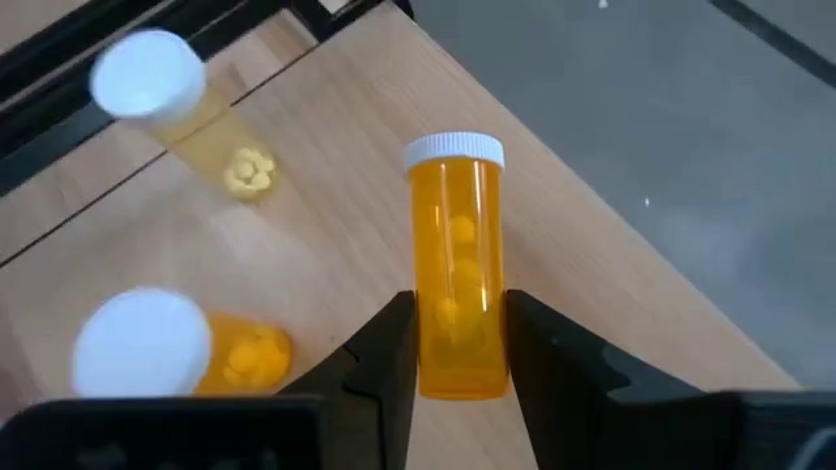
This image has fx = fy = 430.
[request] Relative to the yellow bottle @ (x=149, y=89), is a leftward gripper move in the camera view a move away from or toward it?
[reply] Toward
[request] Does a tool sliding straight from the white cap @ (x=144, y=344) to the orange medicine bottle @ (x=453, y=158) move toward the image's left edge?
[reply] No
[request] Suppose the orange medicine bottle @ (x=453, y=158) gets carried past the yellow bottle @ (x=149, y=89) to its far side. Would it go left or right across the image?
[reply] Left
